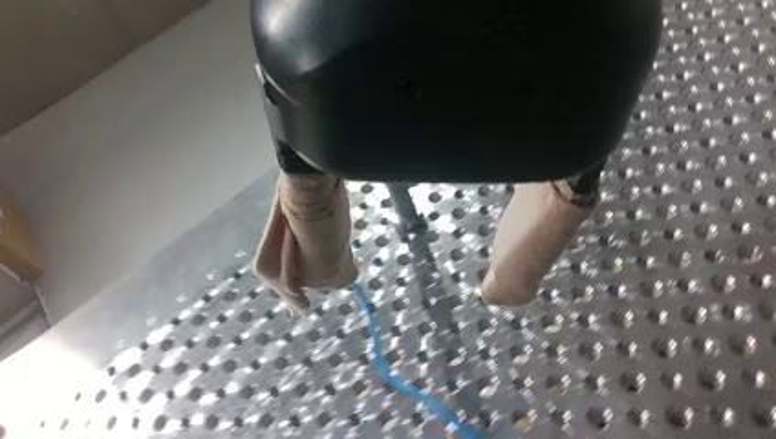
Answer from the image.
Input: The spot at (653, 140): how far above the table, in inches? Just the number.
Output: 0.0
